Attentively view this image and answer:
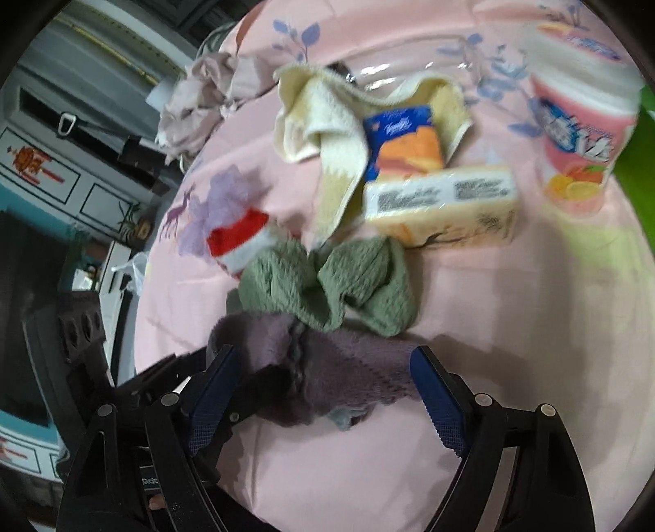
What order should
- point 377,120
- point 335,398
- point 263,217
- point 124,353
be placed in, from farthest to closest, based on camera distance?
1. point 124,353
2. point 263,217
3. point 377,120
4. point 335,398

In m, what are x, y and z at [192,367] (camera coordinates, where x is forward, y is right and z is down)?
(0.167, -0.102, 0.067)

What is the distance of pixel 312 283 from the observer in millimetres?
115

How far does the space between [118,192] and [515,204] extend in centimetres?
258.0

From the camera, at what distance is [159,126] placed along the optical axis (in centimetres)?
42.9

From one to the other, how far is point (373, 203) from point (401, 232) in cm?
2.0

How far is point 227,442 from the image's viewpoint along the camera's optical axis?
0.162m

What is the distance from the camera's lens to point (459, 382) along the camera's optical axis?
78mm

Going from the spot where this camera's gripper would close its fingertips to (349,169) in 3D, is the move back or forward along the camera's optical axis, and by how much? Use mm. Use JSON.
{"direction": "forward", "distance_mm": 21}

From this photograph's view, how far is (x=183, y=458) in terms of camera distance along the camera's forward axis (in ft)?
0.152

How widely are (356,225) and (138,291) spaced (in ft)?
2.836

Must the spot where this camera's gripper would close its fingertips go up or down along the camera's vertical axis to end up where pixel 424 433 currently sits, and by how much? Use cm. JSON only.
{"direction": "down", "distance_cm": 4.3}

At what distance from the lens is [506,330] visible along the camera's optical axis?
10.3 cm

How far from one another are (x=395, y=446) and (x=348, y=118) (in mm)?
187

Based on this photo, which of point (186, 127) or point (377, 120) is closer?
point (377, 120)

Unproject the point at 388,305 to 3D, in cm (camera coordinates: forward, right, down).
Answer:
(11.7, 3.0, 1.2)

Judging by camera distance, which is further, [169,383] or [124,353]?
[124,353]

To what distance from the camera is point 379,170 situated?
14.2 centimetres

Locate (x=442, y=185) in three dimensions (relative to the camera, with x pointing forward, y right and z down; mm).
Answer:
(95, 50, -41)

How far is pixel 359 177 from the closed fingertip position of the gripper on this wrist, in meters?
0.103

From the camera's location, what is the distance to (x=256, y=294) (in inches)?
5.31

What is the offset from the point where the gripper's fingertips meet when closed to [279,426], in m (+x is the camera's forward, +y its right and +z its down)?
(0.022, -0.033, 0.064)

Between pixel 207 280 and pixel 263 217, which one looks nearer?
pixel 263 217

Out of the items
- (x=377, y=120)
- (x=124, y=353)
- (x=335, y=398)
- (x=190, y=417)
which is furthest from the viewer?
(x=124, y=353)

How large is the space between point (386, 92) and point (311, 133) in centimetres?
12.3

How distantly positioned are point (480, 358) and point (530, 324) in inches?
1.28

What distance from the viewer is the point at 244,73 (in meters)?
0.371
